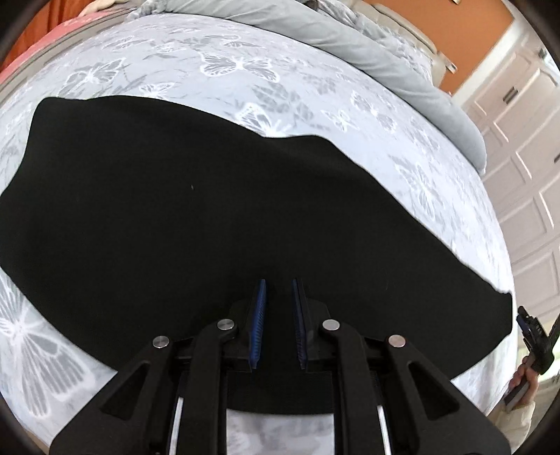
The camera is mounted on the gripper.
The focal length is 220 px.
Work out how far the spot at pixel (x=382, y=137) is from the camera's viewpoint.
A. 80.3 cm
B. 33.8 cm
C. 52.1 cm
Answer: B.
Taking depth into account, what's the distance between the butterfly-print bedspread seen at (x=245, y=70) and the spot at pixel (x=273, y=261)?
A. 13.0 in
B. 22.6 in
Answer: A.
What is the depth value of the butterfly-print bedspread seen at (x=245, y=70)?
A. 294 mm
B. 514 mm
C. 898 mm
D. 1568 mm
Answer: A.
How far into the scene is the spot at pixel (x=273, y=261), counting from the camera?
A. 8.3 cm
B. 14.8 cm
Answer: B.
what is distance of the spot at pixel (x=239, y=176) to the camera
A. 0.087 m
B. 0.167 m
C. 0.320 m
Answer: B.
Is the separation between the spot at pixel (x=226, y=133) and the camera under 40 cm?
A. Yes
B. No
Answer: A.
